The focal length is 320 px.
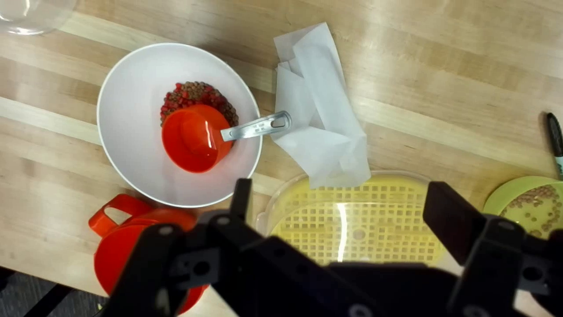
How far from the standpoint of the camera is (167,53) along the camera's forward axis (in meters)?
0.328

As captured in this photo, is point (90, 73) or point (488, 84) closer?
point (488, 84)

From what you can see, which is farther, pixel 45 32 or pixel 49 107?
pixel 49 107

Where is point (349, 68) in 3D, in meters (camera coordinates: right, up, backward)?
(0.077, 0.102, -0.367)

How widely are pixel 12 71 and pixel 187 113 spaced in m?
0.236

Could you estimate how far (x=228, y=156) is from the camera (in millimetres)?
385

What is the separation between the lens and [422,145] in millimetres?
390

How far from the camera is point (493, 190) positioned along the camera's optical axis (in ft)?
1.316

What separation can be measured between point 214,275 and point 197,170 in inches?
10.45

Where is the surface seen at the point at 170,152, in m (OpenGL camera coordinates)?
(-0.127, 0.007, -0.368)

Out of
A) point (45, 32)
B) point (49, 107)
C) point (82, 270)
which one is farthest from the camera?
point (82, 270)

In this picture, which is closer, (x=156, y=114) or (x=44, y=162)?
(x=156, y=114)

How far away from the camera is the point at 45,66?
39.7 cm

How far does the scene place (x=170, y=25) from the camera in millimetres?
368

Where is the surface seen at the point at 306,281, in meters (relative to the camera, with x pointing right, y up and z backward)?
(0.006, -0.029, -0.077)

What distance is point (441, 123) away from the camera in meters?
0.378

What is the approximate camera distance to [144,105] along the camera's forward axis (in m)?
0.375

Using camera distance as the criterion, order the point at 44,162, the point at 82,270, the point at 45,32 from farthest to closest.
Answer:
the point at 82,270 > the point at 44,162 > the point at 45,32

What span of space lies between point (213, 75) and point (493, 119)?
1.057 feet

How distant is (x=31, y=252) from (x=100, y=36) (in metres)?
0.358

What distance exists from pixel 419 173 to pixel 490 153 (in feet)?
0.274

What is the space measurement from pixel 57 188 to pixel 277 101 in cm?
33.8

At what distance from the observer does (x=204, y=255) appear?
10.7 cm
